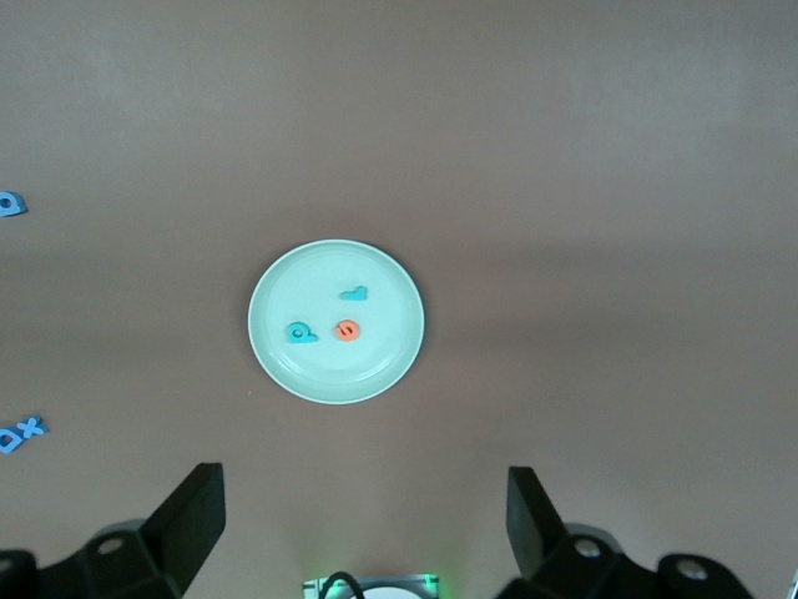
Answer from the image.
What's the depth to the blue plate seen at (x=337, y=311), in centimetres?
Depth: 56.3 cm.
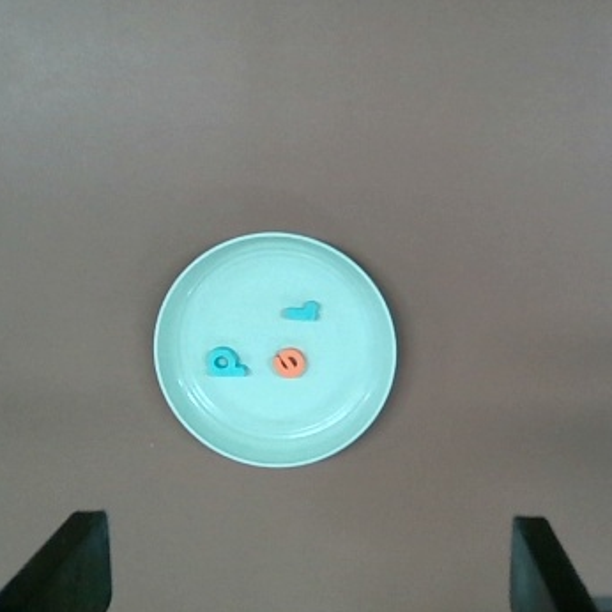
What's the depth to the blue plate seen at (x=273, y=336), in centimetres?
Depth: 57.7 cm.
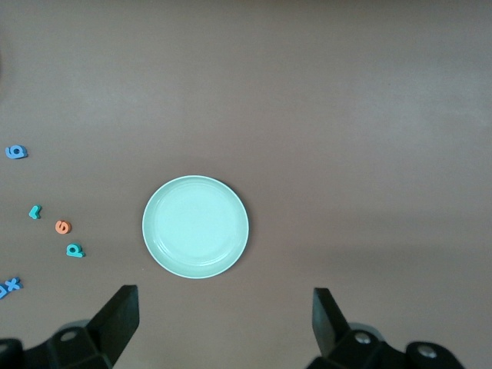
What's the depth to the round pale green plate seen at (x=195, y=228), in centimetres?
Depth: 57.4 cm.
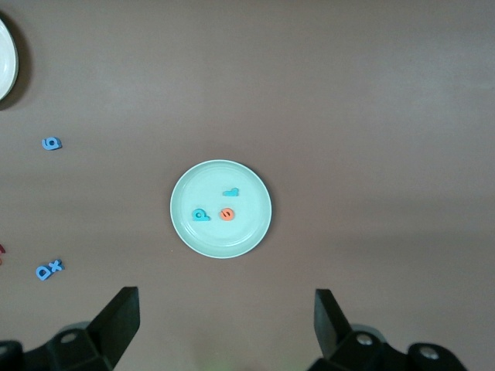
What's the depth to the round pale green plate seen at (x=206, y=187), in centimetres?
Depth: 59.4 cm.
